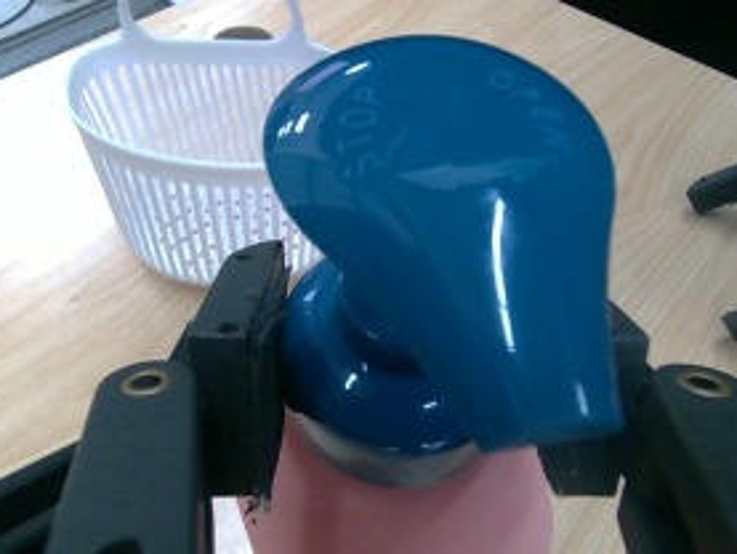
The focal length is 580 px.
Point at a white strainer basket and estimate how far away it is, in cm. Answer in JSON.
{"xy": [171, 97], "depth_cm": 31.4}
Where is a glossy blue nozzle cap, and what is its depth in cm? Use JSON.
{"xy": [437, 145], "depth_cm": 6.5}
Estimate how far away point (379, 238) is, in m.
0.064
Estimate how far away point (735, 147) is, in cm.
40.3
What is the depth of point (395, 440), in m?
0.089
